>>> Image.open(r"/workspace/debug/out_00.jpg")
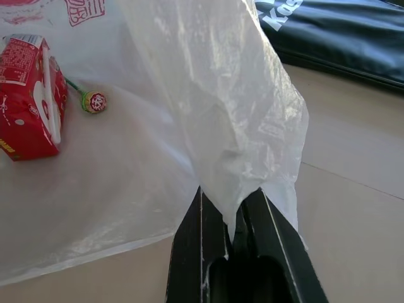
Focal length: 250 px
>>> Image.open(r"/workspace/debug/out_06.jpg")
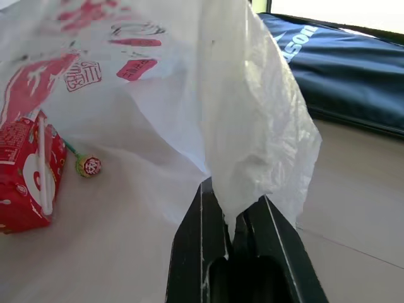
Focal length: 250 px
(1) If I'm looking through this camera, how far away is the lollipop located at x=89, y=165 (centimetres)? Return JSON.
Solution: {"result_cm": 24.5}
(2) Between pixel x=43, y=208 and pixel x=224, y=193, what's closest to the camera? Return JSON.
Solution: {"result": "pixel x=224, y=193"}
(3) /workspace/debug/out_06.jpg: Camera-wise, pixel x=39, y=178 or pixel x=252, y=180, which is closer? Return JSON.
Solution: {"result": "pixel x=252, y=180"}
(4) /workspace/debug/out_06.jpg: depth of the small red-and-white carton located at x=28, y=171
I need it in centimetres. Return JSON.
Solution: {"result_cm": 20.4}
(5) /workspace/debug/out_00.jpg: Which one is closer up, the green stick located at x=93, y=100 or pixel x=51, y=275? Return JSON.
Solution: {"result": "pixel x=51, y=275"}
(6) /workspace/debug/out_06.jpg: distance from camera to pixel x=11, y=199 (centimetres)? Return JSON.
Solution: {"result_cm": 18.4}
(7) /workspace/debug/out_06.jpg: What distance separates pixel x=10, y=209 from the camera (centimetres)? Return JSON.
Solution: {"result_cm": 18.9}
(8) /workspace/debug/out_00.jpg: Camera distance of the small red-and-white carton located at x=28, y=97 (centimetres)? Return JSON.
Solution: {"result_cm": 18.5}
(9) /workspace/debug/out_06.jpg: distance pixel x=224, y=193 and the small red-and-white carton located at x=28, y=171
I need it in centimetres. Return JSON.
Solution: {"result_cm": 20.0}
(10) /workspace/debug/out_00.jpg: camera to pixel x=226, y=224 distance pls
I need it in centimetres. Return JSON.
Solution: {"result_cm": 6.6}
